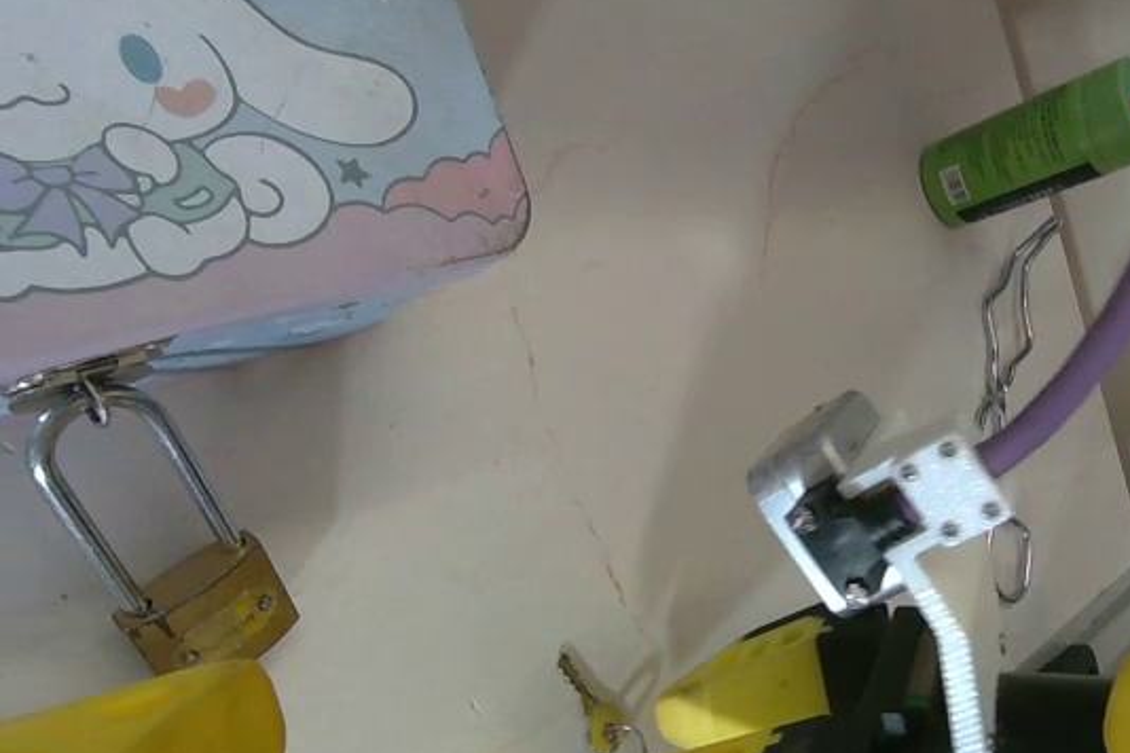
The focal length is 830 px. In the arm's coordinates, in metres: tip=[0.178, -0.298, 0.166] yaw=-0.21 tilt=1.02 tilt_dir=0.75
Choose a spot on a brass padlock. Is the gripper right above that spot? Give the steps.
Brass padlock: at (219, 603)
Going straight down, the gripper lands at: (272, 673)
Offset right in the picture ≈ -0.018 m
Offset up in the picture ≈ 0.014 m
Picture right, in the arm's axes = (cos(yaw), sin(yaw)) = (cos(-0.21), sin(-0.21)) = (0.978, -0.208)
Picture up, in the arm's axes = (-sin(yaw), cos(yaw)) = (0.208, 0.978)
Move = offset right × picture right + offset up × picture up = -0.018 × (0.978, -0.208) + 0.014 × (0.208, 0.978) = (-0.015, 0.017) m
Goal = tip + move = (0.178, -0.298) + (-0.015, 0.017) = (0.163, -0.281) m
Length of the move = √((-0.015)² + 0.017²) = 0.023 m
Lined up (within 0.02 m)? 0.023 ≥ 0.02, so no
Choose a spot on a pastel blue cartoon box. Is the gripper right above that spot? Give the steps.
Pastel blue cartoon box: at (257, 149)
Going straight down, the gripper lands at: (272, 673)
Offset right in the picture ≈ -0.038 m
Offset up in the picture ≈ 0.090 m
Picture right, in the arm's axes = (cos(yaw), sin(yaw)) = (cos(-0.21), sin(-0.21)) = (0.978, -0.208)
Picture up, in the arm's axes = (-sin(yaw), cos(yaw)) = (0.208, 0.978)
Move = offset right × picture right + offset up × picture up = -0.038 × (0.978, -0.208) + 0.090 × (0.208, 0.978) = (-0.018, 0.096) m
Goal = tip + move = (0.178, -0.298) + (-0.018, 0.096) = (0.160, -0.202) m
Length of the move = √((-0.018)² + 0.096²) = 0.098 m
Lined up (within 0.02 m)? 0.098 ≥ 0.02, so no
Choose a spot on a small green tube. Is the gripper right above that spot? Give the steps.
Small green tube: at (1092, 125)
Going straight down, the gripper lands at: (272, 673)
Offset right in the picture ≈ 0.298 m
Offset up in the picture ≈ 0.237 m
Picture right, in the arm's axes = (cos(yaw), sin(yaw)) = (cos(-0.21), sin(-0.21)) = (0.978, -0.208)
Picture up, in the arm's axes = (-sin(yaw), cos(yaw)) = (0.208, 0.978)
Move = offset right × picture right + offset up × picture up = 0.298 × (0.978, -0.208) + 0.237 × (0.208, 0.978) = (0.341, 0.170) m
Goal = tip + move = (0.178, -0.298) + (0.341, 0.170) = (0.519, -0.128) m
Length of the move = √(0.341² + 0.170²) = 0.381 m
Lined up (within 0.02 m)? 0.381 ≥ 0.02, so no
